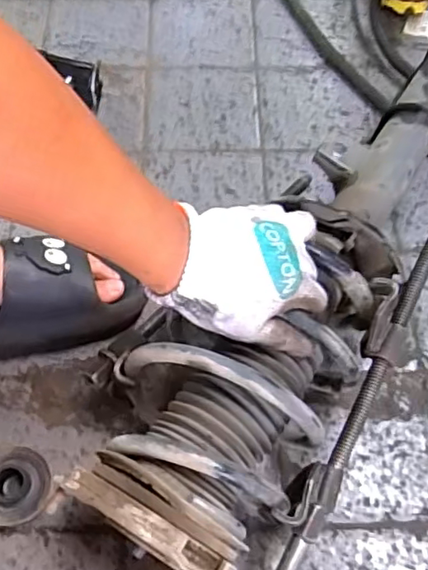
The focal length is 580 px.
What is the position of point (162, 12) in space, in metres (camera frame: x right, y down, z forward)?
(-0.079, -0.411, 0.908)

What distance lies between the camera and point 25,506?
1.699 ft

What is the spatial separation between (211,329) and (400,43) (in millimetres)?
643

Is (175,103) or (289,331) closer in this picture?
(289,331)

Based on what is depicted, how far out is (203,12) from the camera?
90.0 centimetres

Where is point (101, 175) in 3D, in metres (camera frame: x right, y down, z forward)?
(-0.064, -0.062, 0.335)

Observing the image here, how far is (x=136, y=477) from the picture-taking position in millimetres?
398

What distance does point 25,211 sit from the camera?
33.2 centimetres

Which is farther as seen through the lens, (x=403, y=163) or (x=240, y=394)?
(x=403, y=163)

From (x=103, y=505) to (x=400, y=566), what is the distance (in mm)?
297

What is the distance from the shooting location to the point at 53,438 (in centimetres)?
57.1

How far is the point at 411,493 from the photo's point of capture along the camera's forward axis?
1.796ft

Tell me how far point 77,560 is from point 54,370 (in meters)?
0.193

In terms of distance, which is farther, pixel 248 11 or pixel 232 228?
pixel 248 11

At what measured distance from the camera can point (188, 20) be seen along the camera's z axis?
901mm

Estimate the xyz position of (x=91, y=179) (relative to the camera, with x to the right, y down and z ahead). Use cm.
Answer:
(-6.9, -5.9, 33.0)

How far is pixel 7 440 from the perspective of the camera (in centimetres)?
57.0

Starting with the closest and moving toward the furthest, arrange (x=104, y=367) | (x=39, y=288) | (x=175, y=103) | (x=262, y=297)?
(x=262, y=297) < (x=104, y=367) < (x=39, y=288) < (x=175, y=103)

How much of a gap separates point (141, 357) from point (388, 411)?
0.917ft

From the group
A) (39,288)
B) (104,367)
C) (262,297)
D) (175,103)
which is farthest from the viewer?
(175,103)

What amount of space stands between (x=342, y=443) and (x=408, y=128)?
331 mm

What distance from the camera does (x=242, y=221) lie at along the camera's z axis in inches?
17.54

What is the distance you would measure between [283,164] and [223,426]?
41.5 cm
